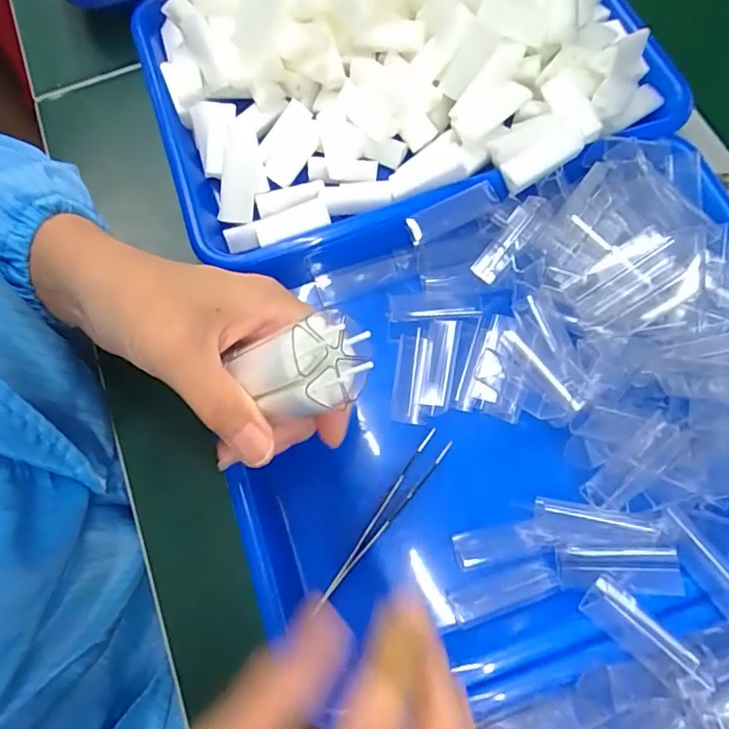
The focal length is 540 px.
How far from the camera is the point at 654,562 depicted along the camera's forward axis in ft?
0.900

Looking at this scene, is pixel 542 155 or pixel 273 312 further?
pixel 542 155

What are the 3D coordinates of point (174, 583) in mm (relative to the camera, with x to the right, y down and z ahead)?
(-121, 138, 340)

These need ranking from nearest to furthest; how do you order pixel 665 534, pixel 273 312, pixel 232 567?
1. pixel 273 312
2. pixel 665 534
3. pixel 232 567

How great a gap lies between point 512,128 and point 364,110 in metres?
0.094

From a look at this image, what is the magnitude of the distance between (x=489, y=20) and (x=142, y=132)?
26.4 cm

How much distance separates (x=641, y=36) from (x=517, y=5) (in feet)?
0.267

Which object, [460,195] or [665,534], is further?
[460,195]

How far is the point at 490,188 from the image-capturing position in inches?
12.52

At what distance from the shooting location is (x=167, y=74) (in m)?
0.355

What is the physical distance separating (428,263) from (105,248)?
181 mm

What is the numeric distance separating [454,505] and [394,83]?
261 millimetres

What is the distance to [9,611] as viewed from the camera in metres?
0.209

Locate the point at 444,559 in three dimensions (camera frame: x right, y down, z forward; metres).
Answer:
(0.041, 0.102, 0.291)

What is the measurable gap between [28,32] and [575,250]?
99.7cm

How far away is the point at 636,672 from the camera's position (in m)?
0.255

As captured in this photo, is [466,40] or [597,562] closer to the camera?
[597,562]

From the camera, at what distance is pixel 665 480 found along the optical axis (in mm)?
288

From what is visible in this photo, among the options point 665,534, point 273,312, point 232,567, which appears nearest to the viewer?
point 273,312

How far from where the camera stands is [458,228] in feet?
1.069

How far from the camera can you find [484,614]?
27.9 centimetres

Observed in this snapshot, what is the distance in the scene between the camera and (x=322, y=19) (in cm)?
33.9

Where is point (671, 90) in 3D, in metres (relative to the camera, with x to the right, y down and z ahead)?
(0.194, -0.174, 0.344)
